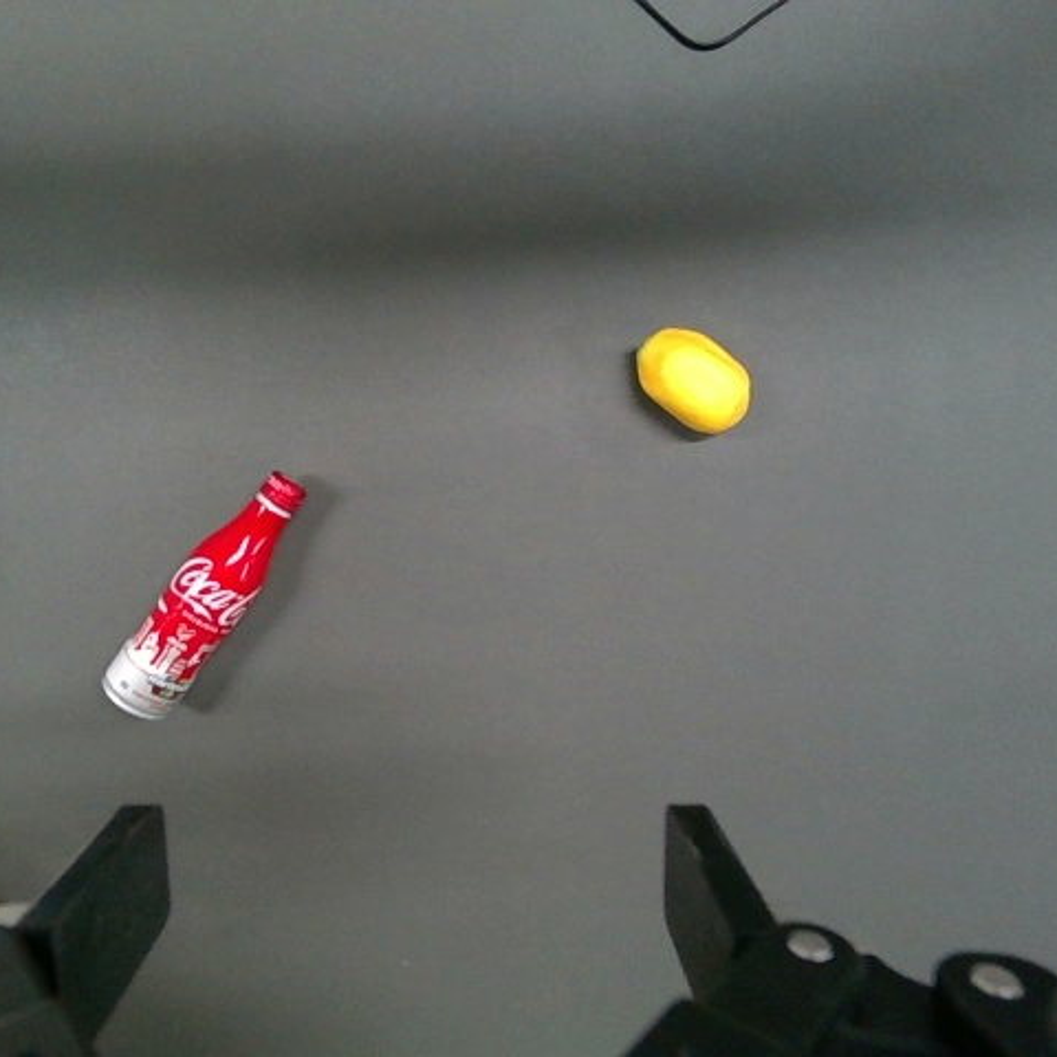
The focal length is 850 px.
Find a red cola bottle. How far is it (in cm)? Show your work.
Location: (208, 602)
Opposite edges: (125, 710), (292, 481)
Apparent span = √((292 - 125)² + (710 - 481)²) = 283 px
Physical span ≈ 19.7 cm
Distance = focal length · physical span / apparent span = 850 · 19.7 / 283 = 59.2 cm
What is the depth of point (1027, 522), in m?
0.60
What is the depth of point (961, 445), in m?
0.60
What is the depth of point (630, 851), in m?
0.62
